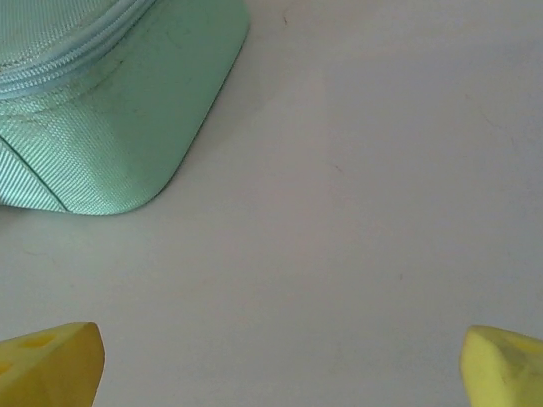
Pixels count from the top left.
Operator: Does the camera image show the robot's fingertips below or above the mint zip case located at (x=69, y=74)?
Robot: below
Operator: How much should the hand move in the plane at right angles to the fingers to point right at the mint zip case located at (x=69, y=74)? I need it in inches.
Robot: 3.2 left and 1.9 up
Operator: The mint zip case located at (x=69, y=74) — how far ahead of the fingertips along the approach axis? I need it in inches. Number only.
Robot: 3.4
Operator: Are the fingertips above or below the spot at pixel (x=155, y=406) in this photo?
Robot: above
